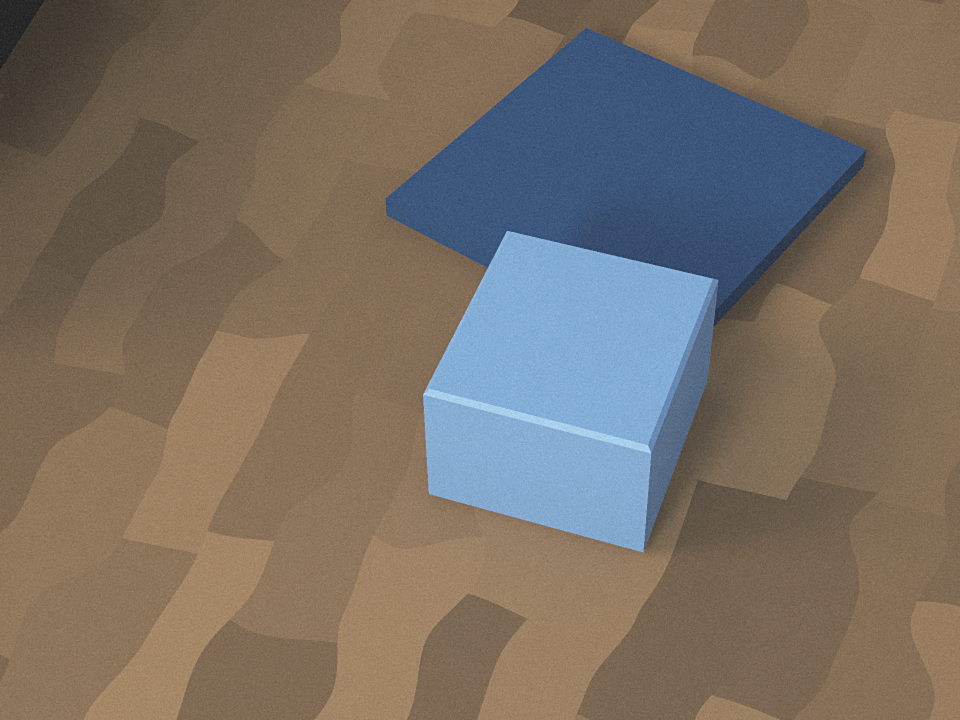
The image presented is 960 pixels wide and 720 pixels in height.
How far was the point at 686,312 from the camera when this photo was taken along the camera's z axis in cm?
40.2

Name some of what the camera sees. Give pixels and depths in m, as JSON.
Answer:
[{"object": "tile", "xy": [631, 170], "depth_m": 0.479}]

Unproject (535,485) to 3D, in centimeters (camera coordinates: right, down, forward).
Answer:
(1.2, 2.7, 39.6)

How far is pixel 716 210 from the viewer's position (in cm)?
46.8

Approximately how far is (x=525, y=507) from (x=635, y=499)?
0.028 m

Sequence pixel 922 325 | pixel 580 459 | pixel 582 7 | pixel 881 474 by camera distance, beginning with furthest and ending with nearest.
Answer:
1. pixel 582 7
2. pixel 922 325
3. pixel 881 474
4. pixel 580 459

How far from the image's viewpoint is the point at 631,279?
16.11 inches

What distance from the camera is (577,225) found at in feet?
1.525

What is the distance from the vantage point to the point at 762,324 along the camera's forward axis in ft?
1.470

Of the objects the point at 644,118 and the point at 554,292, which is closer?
the point at 554,292

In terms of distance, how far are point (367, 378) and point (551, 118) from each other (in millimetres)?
100

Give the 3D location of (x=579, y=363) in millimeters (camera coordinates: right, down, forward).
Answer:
(21, 1, 392)

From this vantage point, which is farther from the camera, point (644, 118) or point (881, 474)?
point (644, 118)

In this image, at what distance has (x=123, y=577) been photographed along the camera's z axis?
39.9cm

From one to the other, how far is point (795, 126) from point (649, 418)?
5.54 inches

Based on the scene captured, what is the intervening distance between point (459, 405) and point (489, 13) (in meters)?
0.187

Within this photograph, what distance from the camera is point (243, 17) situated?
53.7 cm

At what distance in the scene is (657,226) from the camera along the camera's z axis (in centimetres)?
46.4
